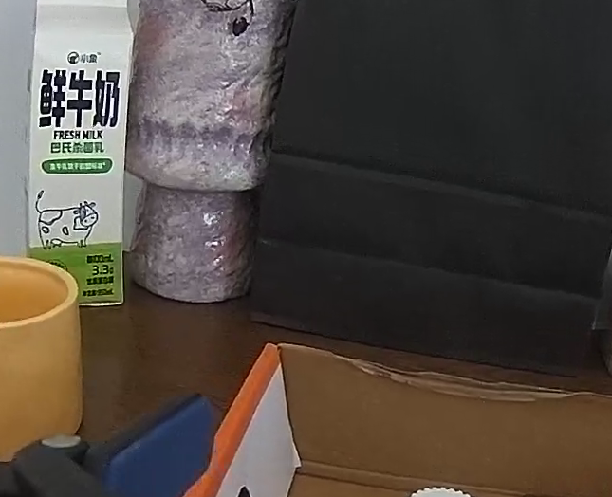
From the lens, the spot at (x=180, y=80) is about 49.5 cm away.
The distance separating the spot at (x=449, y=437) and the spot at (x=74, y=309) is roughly 19.7 cm.
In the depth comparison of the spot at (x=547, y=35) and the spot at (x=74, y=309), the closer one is the spot at (x=74, y=309).
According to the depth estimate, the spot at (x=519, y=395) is 32.3 cm from the camera.
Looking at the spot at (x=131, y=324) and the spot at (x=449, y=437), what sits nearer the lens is the spot at (x=449, y=437).
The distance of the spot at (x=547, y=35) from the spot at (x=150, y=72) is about 28.4 cm.
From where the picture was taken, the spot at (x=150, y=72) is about 50.2 cm away.
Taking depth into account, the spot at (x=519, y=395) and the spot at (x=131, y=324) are 29.2 cm apart.
